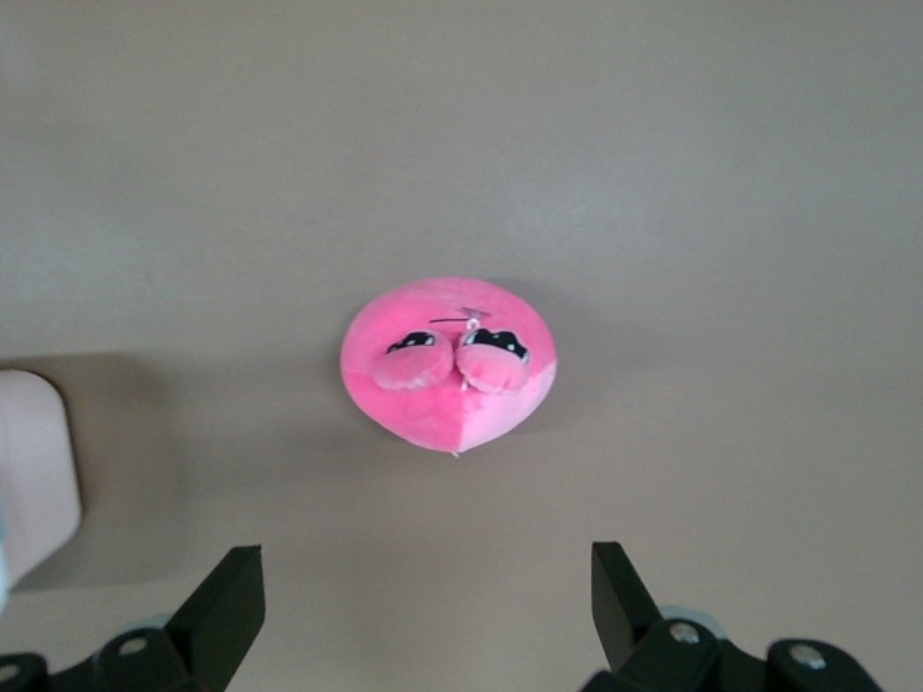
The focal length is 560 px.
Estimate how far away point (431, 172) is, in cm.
55.6
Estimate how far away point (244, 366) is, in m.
0.584
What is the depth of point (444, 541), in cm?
60.6
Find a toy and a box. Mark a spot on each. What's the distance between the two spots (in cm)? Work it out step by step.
Toy: pixel (450, 365), depth ≈ 39.9 cm
Box: pixel (32, 462), depth ≈ 52.0 cm
Offset in the image plane ≈ 40.8 cm
Depth offset = 52.0 - 39.9 = 12.1 cm
Total distance = √(offset in the image plane² + depth offset²) = √(40.8² + 12.1²) = 42.6 cm
